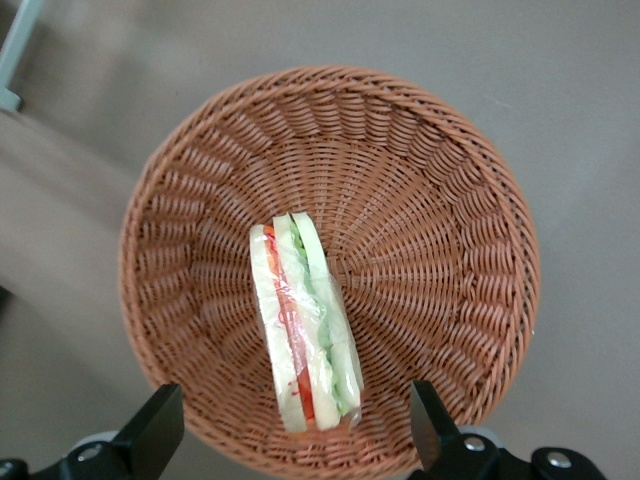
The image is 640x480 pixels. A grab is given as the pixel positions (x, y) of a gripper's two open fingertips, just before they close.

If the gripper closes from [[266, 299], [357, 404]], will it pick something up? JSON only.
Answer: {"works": false, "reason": "slips"}

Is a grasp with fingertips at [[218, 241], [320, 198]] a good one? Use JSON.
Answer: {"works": false, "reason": "slips"}

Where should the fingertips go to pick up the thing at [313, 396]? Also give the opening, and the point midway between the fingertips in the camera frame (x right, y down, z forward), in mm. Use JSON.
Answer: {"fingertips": [[250, 367], [369, 316]], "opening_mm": 81, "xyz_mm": [-8, 60, 238]}

